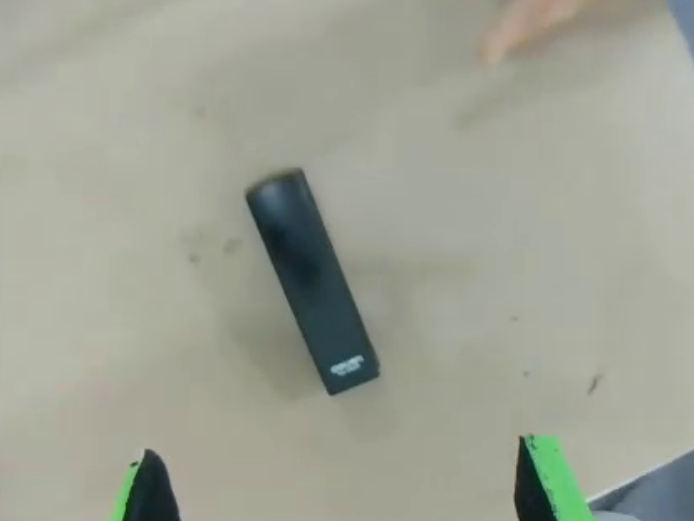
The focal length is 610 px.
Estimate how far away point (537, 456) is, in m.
0.131
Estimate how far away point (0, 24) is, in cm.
28.7
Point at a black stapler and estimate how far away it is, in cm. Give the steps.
Position in the image: (310, 280)
Edges: (271, 177), (356, 384)
Size in the image = √((356 − 271)² + (384 − 177)²) = 224 px
True size ≈ 10.9 cm
Depth = focal length × true size / size in the image = 610 × 10.9 / 224 = 29.7 cm
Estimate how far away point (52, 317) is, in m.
0.310
